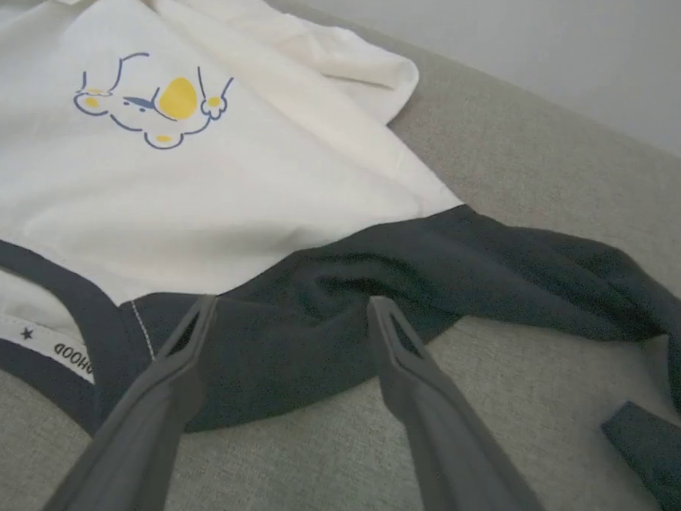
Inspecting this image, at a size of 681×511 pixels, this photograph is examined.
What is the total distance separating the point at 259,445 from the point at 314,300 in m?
0.059

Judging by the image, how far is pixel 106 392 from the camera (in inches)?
4.79

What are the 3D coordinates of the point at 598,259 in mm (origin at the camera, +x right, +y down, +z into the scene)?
(117, 2, 181)

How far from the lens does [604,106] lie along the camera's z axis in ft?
1.497

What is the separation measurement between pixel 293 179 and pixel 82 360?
4.68 inches

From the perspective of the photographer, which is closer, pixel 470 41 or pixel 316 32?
pixel 316 32

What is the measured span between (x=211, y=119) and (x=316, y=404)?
0.149 meters

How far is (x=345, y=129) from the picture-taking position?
206 millimetres

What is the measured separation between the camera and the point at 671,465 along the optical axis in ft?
0.513

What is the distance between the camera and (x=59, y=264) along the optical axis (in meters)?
0.138

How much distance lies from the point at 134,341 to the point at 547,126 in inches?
12.35

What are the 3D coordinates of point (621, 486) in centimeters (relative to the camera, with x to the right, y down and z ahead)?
(11.8, 9.7, 16.2)

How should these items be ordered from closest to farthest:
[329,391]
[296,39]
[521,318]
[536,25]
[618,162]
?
[329,391] < [521,318] < [296,39] < [618,162] < [536,25]

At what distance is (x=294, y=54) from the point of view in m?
0.240

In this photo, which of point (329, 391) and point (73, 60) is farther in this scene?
point (73, 60)

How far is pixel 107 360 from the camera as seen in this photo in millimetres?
126

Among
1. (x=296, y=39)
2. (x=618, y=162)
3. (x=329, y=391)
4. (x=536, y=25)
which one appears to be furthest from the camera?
(x=536, y=25)

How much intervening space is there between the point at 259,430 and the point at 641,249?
25.1 centimetres

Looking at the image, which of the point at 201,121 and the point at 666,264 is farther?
the point at 666,264

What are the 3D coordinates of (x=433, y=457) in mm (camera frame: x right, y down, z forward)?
(16, 36, 67)

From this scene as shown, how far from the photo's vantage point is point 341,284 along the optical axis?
0.540ft

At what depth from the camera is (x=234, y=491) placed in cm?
12.7
